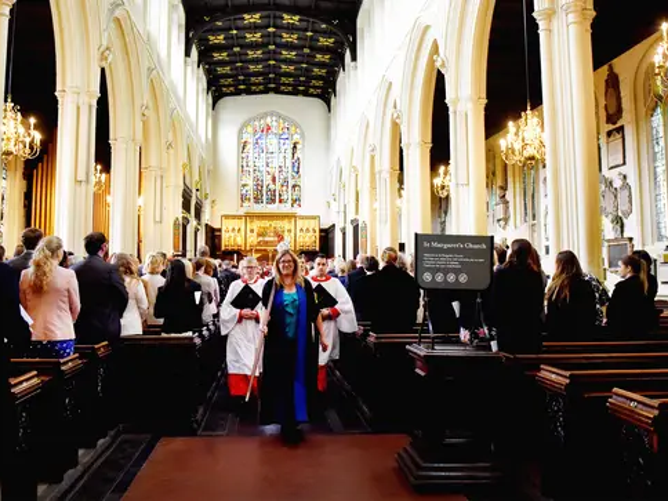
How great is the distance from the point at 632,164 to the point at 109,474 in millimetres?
13301

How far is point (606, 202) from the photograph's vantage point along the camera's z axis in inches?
556

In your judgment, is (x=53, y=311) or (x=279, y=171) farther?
(x=279, y=171)

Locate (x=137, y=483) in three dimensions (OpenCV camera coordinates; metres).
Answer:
(-1.25, 1.49, 3.40)

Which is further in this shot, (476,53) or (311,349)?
(476,53)

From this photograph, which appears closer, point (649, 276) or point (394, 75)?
point (649, 276)

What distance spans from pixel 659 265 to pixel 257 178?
20591mm

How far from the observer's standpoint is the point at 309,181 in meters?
29.1

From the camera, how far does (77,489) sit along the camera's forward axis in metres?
3.33

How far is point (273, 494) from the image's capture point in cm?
320

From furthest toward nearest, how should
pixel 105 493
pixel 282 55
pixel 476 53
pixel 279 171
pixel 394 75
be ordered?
pixel 279 171 > pixel 282 55 > pixel 394 75 > pixel 476 53 > pixel 105 493

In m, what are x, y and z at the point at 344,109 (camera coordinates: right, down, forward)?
(0.42, -6.05, 23.39)

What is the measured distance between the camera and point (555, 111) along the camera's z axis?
7021mm

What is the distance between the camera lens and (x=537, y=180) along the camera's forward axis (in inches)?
717

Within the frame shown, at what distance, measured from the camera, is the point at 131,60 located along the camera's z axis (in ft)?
40.0

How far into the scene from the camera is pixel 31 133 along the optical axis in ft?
34.7

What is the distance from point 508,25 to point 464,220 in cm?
535

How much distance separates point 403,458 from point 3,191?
16.6 m

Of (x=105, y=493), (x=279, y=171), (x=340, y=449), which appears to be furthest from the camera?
(x=279, y=171)

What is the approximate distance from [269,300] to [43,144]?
53.8ft

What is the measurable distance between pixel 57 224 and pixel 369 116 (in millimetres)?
11158

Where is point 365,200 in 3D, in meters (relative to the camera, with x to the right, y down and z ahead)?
(1.00, -1.63, 17.88)

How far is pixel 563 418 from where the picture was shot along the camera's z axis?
10.1 feet
